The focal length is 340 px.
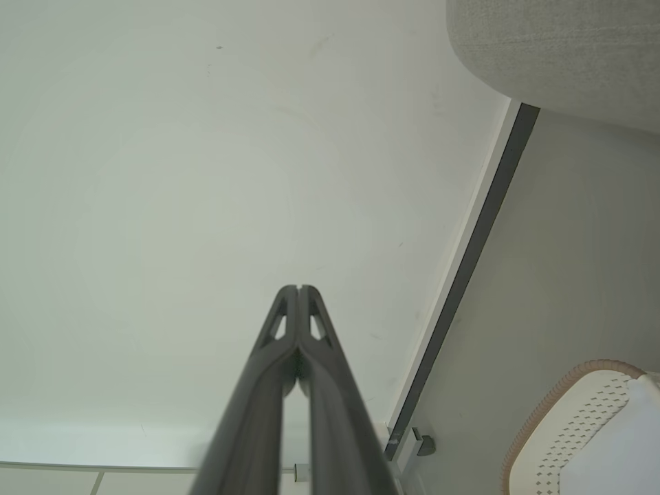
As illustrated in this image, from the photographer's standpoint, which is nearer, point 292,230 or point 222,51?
point 222,51

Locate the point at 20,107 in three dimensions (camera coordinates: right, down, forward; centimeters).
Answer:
(-54.1, -24.8, 54.4)

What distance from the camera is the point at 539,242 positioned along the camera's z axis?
65.1cm

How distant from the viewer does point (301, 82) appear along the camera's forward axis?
59.7 cm

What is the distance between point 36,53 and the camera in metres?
0.52

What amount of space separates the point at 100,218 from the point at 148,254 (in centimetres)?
11.7

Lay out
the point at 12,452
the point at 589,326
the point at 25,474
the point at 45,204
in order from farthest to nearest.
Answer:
the point at 12,452, the point at 25,474, the point at 45,204, the point at 589,326

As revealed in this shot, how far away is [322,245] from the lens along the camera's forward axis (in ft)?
2.46

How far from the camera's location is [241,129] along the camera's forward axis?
61.9cm

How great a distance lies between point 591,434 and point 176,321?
2.682 ft

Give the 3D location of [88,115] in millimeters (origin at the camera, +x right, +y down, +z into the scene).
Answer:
(-427, -236, 568)

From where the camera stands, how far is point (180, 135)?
0.61 metres

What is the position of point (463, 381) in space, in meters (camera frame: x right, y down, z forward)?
(0.331, 0.332, 0.829)

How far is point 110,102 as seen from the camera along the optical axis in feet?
1.86

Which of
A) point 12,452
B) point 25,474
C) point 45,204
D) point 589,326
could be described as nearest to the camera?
point 589,326

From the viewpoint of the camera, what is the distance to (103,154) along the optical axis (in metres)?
0.60

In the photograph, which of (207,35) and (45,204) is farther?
(45,204)

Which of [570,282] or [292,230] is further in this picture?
[292,230]

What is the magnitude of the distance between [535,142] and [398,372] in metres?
0.67

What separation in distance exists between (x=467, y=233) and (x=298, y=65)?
1.609 ft

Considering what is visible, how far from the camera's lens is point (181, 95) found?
0.58 meters

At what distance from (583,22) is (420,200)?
0.52 metres

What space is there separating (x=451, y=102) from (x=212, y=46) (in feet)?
1.41
